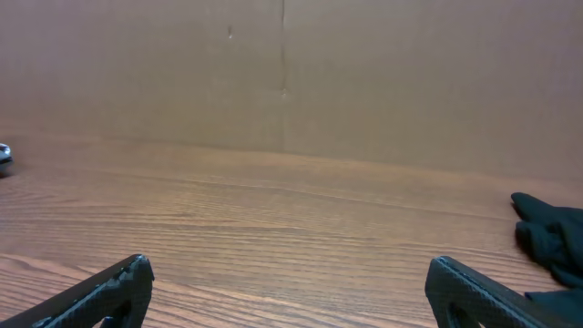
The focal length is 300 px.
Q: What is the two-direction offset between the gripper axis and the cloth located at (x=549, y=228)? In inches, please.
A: right by 12.5 in / down by 5.9 in
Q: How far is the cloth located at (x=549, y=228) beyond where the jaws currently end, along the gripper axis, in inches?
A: 8.7 in
